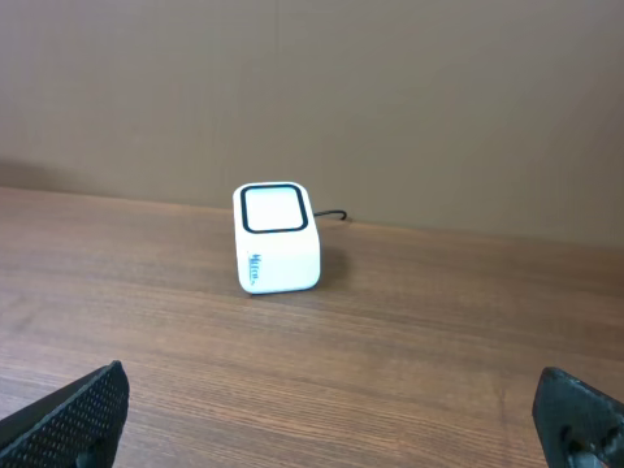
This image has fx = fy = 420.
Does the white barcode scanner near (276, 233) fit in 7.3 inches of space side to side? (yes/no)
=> Yes.
